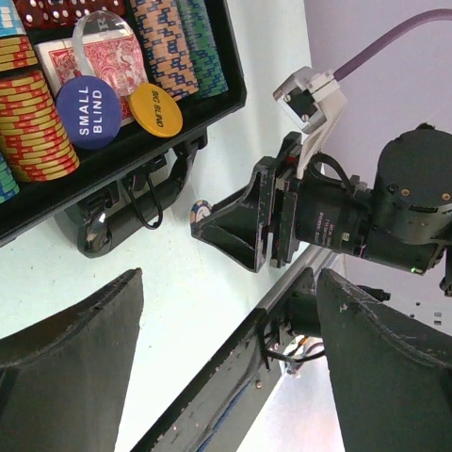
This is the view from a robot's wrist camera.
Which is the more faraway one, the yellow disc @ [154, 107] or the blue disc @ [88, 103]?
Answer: yellow disc
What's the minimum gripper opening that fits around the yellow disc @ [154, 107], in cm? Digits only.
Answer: 4
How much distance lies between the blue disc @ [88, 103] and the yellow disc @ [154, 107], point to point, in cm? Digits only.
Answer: 6
